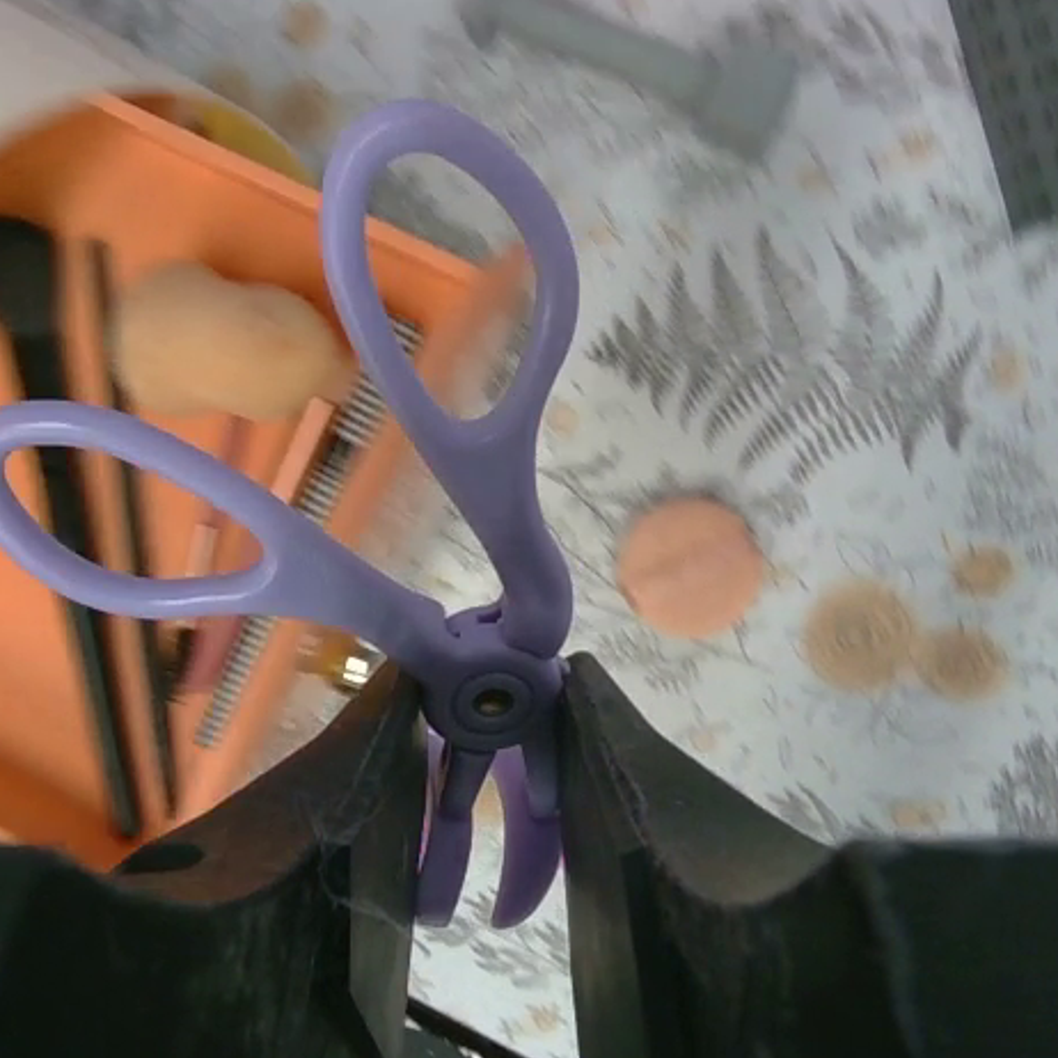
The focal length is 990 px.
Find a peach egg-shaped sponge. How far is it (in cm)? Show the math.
Position in the image: (227, 344)
Edges: (229, 414), (236, 281)
Size in the image = √((236 − 229)² + (414 − 281)²) = 133 px
Real size ≈ 3.2 cm
Distance from the camera = focal length × real size / size in the image = 990 × 3.2 / 133 = 23.8 cm
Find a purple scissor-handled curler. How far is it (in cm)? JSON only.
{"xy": [477, 653], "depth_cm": 13.0}
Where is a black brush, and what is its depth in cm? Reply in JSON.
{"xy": [12, 257], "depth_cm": 26.4}
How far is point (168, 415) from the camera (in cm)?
25.1
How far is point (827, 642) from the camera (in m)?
0.413
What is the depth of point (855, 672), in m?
0.412
